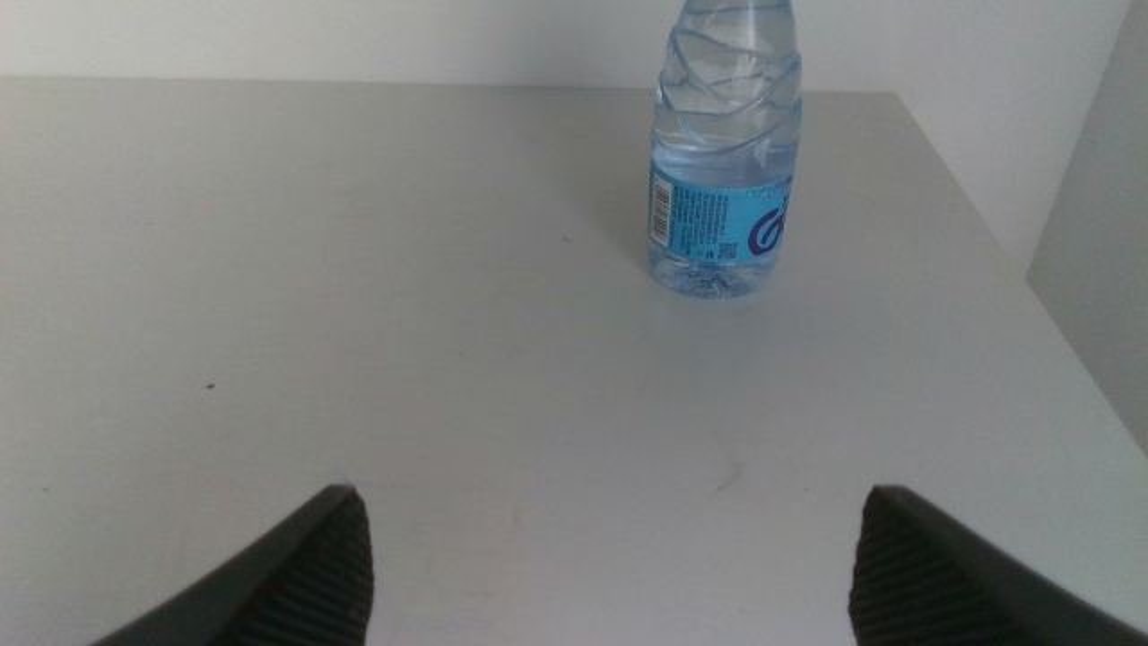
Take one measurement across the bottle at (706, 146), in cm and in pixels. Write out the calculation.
Actual span ~ 6.2 cm
Edges: (651, 144), (794, 151)
Apparent span = sqrt((794 - 651)**2 + (151 - 144)**2) = 143 px
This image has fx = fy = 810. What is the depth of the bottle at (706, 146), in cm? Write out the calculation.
Depth = focal length * actual span / apparent span = 810 * 6.2 / 143 = 35.1 cm
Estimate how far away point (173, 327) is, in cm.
37.7
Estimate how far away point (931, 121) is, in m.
0.608
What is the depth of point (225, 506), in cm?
29.5
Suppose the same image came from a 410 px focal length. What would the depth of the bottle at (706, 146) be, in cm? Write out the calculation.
Depth = focal length * actual span / apparent span = 410 * 6.2 / 143 = 17.8 cm
